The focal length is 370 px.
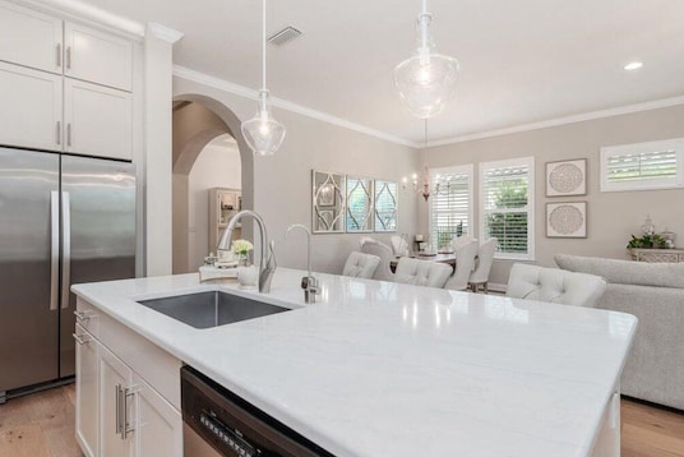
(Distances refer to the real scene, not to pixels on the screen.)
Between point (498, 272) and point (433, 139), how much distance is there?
2659 millimetres

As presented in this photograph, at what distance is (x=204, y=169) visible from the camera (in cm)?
698

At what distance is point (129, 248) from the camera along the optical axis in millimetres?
2968

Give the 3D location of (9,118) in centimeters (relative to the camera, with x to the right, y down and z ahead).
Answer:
(-228, -76, 256)

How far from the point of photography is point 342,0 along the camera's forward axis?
2673 mm

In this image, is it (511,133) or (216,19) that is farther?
(511,133)

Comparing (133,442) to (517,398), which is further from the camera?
(133,442)

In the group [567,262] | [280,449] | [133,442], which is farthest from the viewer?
[567,262]

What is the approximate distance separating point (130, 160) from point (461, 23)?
2.95 m

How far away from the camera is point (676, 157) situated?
15.2ft

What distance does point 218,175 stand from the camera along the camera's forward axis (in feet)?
23.6

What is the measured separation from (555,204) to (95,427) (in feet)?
19.6

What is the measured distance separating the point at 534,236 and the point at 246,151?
14.8 ft

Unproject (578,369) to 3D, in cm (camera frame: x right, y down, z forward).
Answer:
(54, 32, 85)

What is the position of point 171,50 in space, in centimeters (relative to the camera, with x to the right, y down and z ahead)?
(-152, -159, 330)

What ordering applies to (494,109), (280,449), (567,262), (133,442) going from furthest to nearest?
(494,109), (567,262), (133,442), (280,449)

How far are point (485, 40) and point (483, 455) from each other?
351 cm

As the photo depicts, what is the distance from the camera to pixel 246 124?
2.46m

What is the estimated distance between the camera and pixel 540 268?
194cm

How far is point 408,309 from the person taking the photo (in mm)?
1436

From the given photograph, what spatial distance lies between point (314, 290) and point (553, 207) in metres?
5.26

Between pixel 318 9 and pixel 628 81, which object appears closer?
pixel 318 9

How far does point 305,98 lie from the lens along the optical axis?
4.72 metres
